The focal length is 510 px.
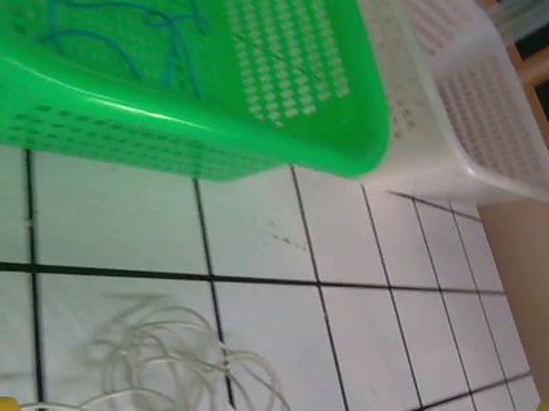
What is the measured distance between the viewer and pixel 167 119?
170mm

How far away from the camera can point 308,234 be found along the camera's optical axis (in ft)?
1.23

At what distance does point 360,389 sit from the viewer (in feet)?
1.14

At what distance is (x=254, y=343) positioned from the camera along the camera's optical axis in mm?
292

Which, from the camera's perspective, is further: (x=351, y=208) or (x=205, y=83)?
(x=351, y=208)

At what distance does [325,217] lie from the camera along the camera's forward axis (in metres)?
0.40

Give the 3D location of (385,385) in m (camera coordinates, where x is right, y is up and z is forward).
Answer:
(0.082, -0.134, 0.373)

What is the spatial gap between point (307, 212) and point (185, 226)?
0.399 ft

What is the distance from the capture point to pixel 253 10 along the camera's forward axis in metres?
0.36

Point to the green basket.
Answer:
(285,119)

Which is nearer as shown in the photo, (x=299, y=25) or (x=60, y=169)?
(x=60, y=169)

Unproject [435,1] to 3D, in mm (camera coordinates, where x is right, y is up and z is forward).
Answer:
(182, 230, 593)

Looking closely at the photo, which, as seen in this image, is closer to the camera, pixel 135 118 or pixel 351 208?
pixel 135 118

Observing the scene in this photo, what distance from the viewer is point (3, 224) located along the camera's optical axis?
0.696 feet

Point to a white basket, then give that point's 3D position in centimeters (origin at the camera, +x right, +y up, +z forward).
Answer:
(466, 106), at (25.4, 13.0, 68.5)

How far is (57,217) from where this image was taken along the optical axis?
0.23m

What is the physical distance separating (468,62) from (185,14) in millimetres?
462

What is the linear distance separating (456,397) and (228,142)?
0.37 metres

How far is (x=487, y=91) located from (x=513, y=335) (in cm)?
31.1
